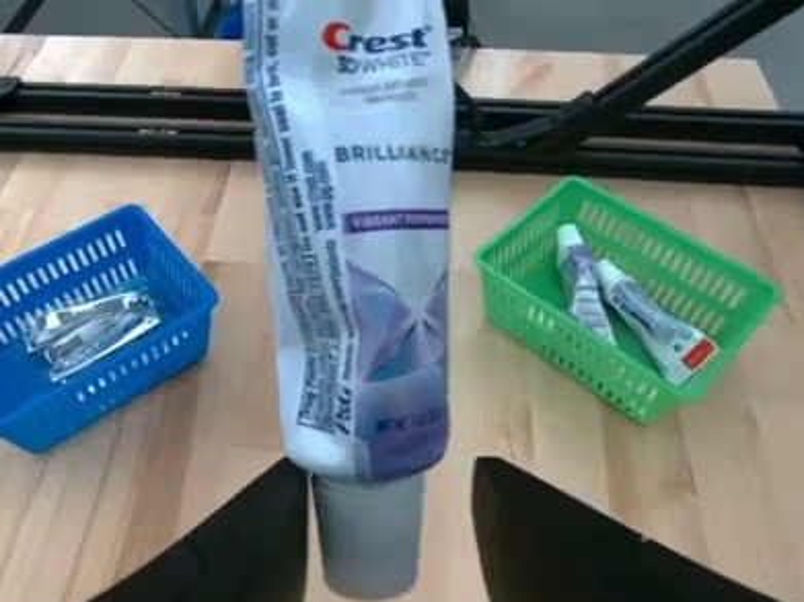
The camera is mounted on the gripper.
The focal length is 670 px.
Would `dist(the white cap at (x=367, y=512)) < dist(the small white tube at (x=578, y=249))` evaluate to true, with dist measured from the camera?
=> Yes.
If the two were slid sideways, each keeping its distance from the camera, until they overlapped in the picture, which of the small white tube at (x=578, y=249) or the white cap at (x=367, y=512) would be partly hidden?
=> The small white tube.
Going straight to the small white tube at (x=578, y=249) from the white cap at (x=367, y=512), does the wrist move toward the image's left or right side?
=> Right.
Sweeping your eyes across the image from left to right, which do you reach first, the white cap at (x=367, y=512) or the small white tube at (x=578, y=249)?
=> The white cap.
